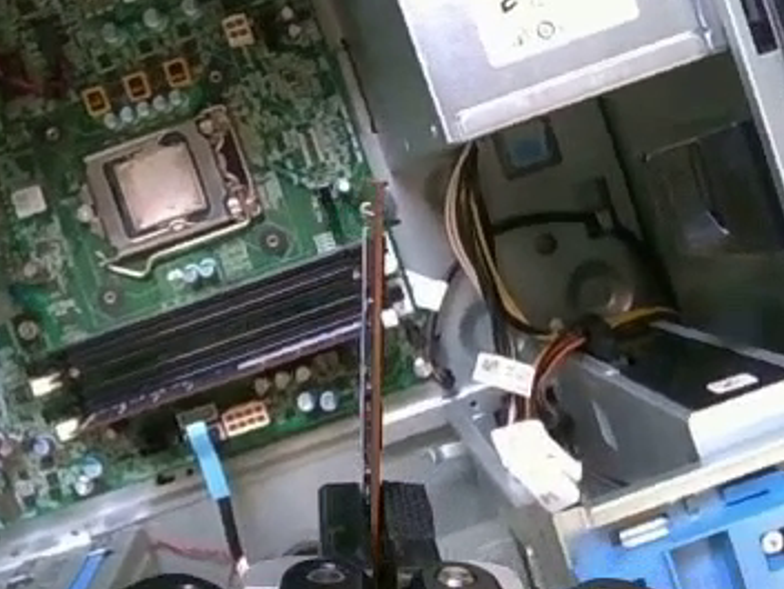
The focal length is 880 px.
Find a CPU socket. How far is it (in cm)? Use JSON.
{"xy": [169, 185], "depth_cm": 37.7}
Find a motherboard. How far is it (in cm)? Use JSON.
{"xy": [69, 172], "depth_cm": 38.2}
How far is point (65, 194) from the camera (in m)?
0.382
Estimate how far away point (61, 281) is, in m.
0.384
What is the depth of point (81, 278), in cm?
38.4
